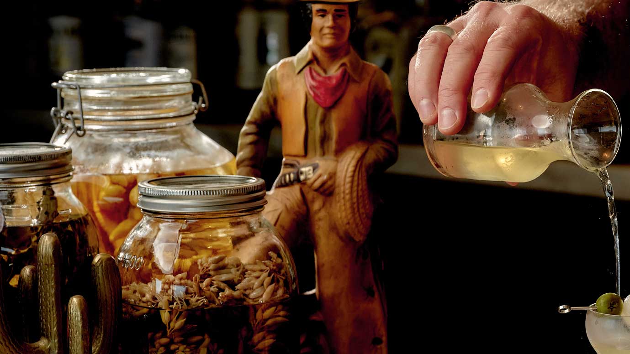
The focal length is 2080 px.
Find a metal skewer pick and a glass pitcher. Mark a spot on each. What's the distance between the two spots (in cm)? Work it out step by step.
Metal skewer pick: at (570, 309), depth ≈ 141.7 cm
Glass pitcher: at (528, 137), depth ≈ 147.0 cm
Gap in the image plane ≈ 12.5 cm
Depth gap = 147.0 - 141.7 = 5.3 cm
Total distance = √(gap in the image plane² + depth gap²) = √(12.5² + 5.3²) = 13.6 cm
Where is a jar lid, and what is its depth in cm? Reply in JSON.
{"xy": [128, 94], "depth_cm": 166.8}
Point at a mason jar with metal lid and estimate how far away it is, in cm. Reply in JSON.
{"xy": [208, 345], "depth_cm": 147.9}
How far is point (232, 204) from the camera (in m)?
1.504
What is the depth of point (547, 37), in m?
1.661
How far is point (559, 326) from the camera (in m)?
2.308
